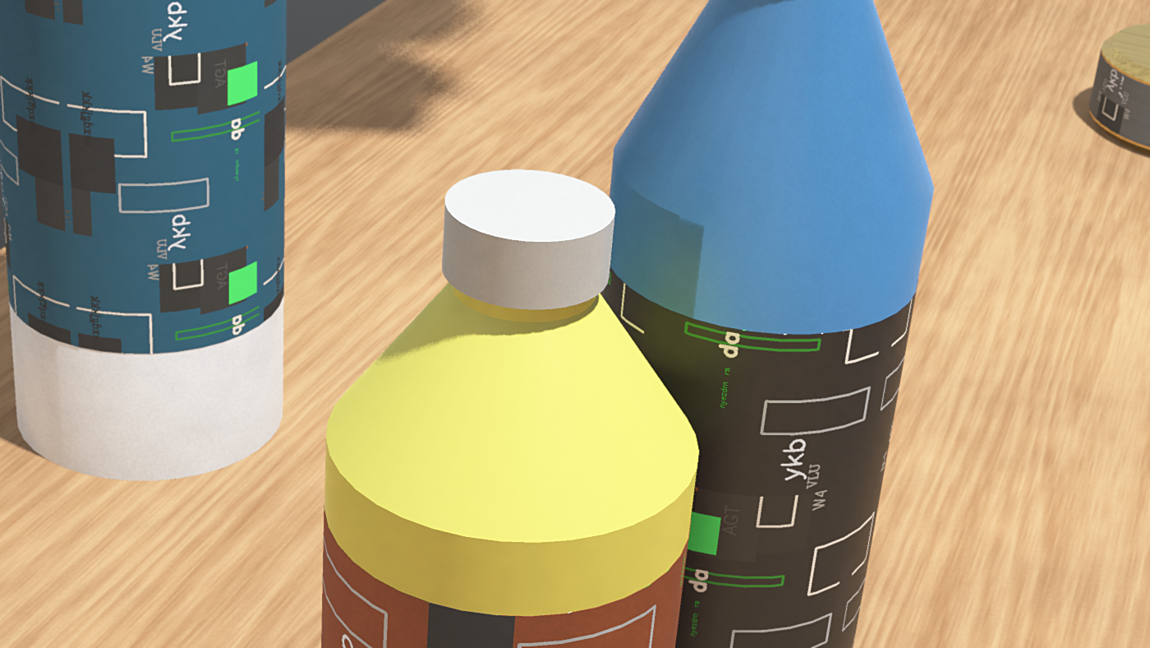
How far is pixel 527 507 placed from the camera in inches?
13.35

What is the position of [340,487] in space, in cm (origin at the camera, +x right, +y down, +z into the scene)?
(-4.2, 2.9, 35.4)

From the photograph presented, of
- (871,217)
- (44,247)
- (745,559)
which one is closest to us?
(871,217)

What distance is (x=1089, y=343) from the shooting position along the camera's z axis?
659 millimetres

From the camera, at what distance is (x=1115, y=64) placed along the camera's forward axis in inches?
32.02

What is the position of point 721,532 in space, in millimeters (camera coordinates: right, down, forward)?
(30, 43, 403)

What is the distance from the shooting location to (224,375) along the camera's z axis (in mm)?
538

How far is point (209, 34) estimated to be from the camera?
0.489 meters

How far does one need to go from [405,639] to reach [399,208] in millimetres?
372

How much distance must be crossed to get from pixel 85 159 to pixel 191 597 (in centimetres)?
11.4

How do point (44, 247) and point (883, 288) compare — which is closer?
point (883, 288)

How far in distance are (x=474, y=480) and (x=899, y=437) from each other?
28.0 centimetres

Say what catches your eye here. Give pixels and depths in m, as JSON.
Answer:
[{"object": "bottle", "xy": [509, 449], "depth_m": 0.340}]

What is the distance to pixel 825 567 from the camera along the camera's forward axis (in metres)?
0.414

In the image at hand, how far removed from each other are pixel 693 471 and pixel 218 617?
176 mm

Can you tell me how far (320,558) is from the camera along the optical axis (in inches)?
20.33

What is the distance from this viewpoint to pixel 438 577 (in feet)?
1.129

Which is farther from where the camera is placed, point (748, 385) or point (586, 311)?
point (748, 385)
